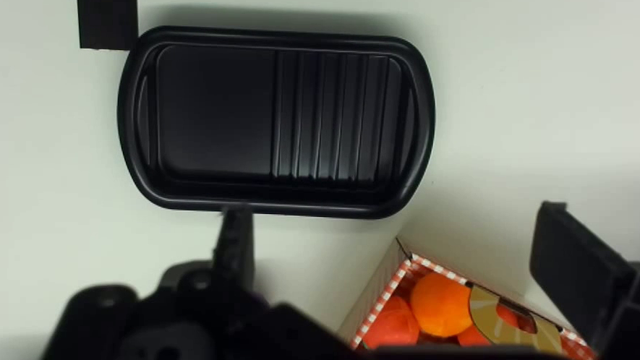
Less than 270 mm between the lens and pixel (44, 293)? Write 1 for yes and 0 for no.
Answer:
0
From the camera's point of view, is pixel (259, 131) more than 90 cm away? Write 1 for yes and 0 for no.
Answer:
0
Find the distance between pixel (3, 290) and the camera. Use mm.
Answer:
502
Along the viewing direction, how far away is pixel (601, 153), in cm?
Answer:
47.8
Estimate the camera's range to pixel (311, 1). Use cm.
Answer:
42.7
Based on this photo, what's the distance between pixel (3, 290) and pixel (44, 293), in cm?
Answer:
4.0
